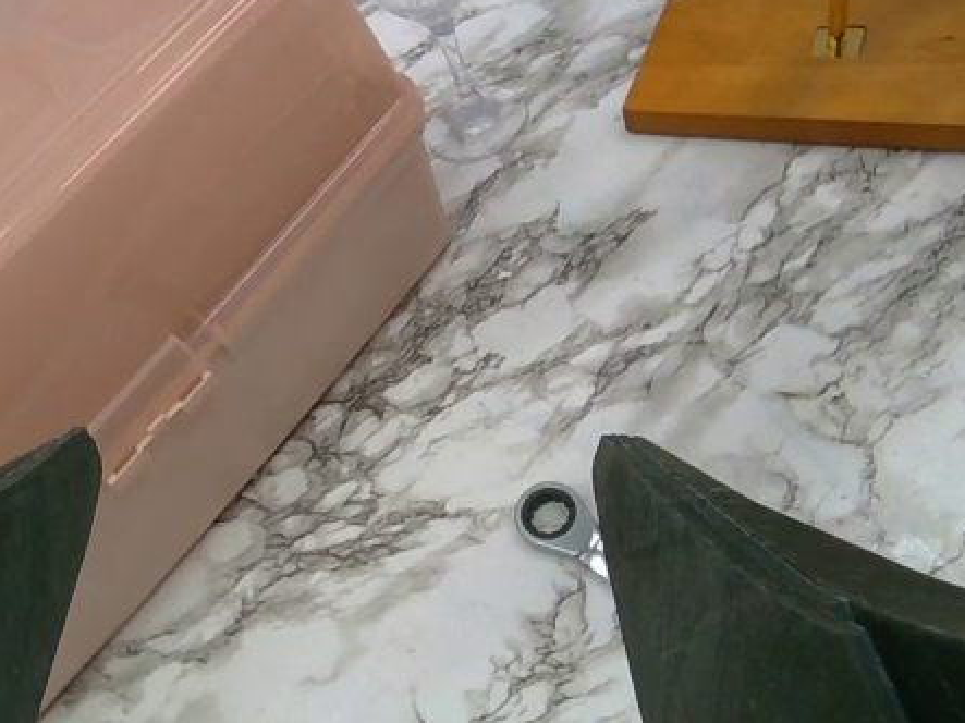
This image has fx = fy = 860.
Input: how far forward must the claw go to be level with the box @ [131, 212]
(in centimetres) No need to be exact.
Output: Something like 19 cm.
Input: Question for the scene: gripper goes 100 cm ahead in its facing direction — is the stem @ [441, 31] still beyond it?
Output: No.
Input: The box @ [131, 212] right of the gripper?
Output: No.
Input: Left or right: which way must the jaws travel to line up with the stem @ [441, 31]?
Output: Easy: right.
